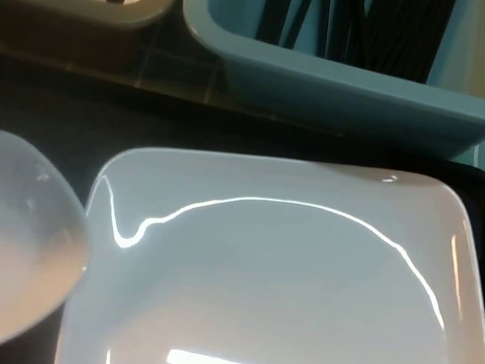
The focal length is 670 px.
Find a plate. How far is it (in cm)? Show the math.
Location: (275, 331)
Edge pixels: (63, 323), (484, 323)
Apparent size = 484 - 63 = 421 px
True size ~ 24.1 cm
Distance from the camera = focal length * true size / apparent size = 670 * 24.1 / 421 = 38.4 cm
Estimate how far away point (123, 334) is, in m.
0.374
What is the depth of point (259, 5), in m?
0.492
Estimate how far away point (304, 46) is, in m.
0.486
